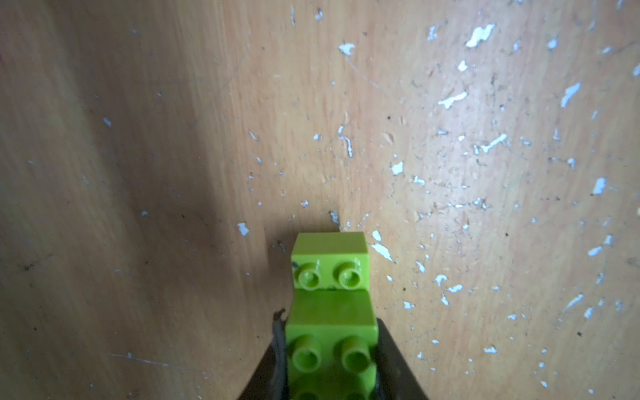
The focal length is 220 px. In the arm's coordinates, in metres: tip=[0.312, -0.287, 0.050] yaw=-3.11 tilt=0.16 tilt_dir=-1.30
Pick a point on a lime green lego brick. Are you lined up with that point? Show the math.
Lime green lego brick: pixel (330, 257)
Spot straight below the gripper: (328, 330)
Error right in the image ≈ 0.001 m
Error up in the image ≈ 0.034 m
Image right, in the arm's axes = (cos(yaw), sin(yaw)) = (cos(-3.11), sin(-3.11)) = (-1.000, -0.032)
Image up, in the arm's axes = (-sin(yaw), cos(yaw)) = (0.032, -1.000)
Move = error right * image right + error up * image up = 0.001 * (-1.000, -0.032) + 0.034 * (0.032, -1.000) = (0.000, -0.034) m
Goal = tip + move = (0.312, -0.287) + (0.000, -0.034) = (0.312, -0.321) m
Distance to move = sqrt(0.000^2 + (-0.034)^2) = 0.034 m
Lined up (within 0.02 m)? 0.034 >= 0.02, so no
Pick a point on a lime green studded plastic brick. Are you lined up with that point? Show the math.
Lime green studded plastic brick: pixel (332, 324)
Spot straight below the gripper: (328, 330)
Error right in the image ≈ 0.003 m
Error up in the image ≈ 0.022 m
Image right, in the arm's axes = (cos(yaw), sin(yaw)) = (cos(-3.11), sin(-3.11)) = (-1.000, -0.032)
Image up, in the arm's axes = (-sin(yaw), cos(yaw)) = (0.032, -1.000)
Move = error right * image right + error up * image up = 0.003 * (-1.000, -0.032) + 0.022 * (0.032, -1.000) = (-0.002, -0.022) m
Goal = tip + move = (0.312, -0.287) + (-0.002, -0.022) = (0.310, -0.309) m
Distance to move = sqrt((-0.002)^2 + (-0.022)^2) = 0.022 m
Lined up (within 0.02 m)? 0.022 >= 0.02, so no
